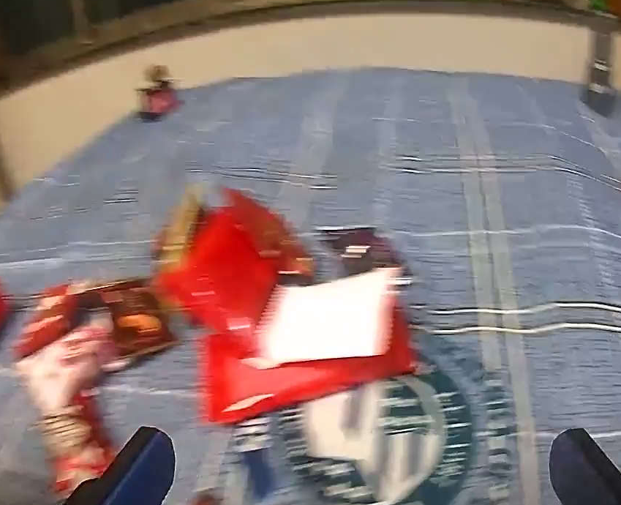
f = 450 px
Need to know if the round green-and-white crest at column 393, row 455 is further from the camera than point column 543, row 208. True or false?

false

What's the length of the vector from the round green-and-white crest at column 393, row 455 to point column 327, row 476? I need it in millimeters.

roughly 31 mm

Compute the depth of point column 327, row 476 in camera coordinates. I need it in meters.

roughly 0.180 m

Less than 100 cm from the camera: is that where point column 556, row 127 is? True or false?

true

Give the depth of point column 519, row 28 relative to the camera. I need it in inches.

roughly 44.9 in

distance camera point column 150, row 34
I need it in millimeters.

roughly 1405 mm

